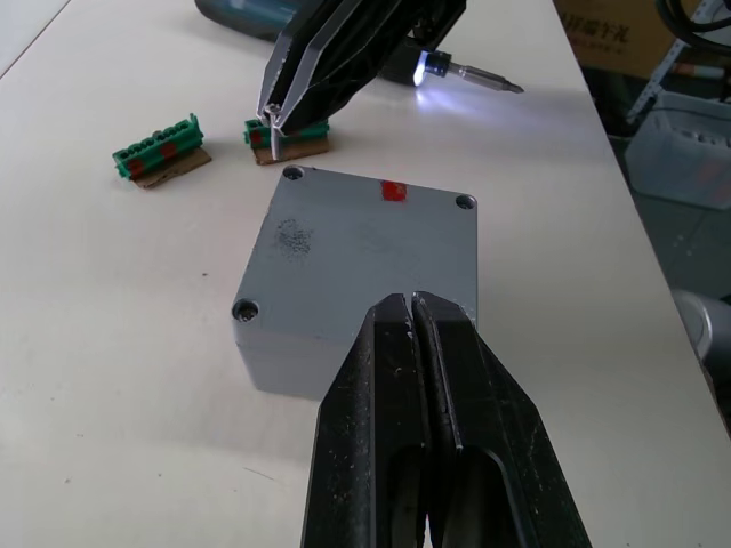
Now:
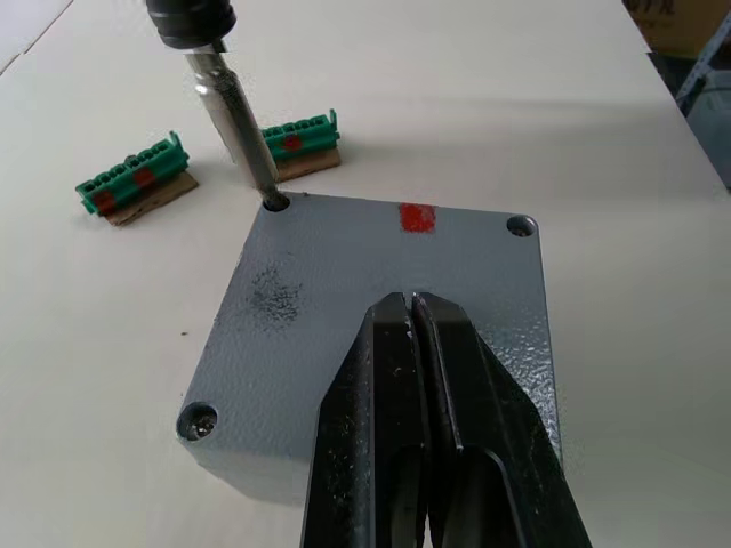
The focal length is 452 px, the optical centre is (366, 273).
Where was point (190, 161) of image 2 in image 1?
[204, 139]
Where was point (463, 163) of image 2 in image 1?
[428, 156]
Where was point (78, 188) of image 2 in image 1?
[114, 155]
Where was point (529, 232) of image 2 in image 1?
[471, 206]
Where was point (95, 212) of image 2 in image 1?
[126, 176]
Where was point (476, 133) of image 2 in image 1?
[440, 132]
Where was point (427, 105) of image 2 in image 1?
[402, 107]
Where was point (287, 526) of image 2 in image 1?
[286, 408]
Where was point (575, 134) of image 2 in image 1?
[519, 139]
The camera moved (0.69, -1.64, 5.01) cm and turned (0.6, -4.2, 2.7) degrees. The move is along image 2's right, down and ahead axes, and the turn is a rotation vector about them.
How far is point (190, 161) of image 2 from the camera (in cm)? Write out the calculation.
In image 1: (204, 139)
Lens distortion: small
With the camera's turn undone = (204, 139) rotated by (-0.6, 4.2, -2.7) degrees = (235, 154)
Parallax in x = 235 - 190 = 45 px
Pixels from centre = 235 - 366 = -131 px
Depth = (focal length * move right - pixels from centre * move ahead) / parallax = (452 * 0.69 - (-131) * 5.01) / 45 = (311.88 - (-656.31)) / 45 = 968.19 / 45 = 21.5 cm
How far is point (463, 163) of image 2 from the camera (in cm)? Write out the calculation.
In image 1: (428, 156)
Lens distortion: small
With the camera's turn undone = (428, 156) rotated by (-0.6, 4.2, -2.7) degrees = (456, 156)
Parallax in x = 456 - 463 = -7 px, too small to triangulate
Depth by eye ~ 21.8 cm
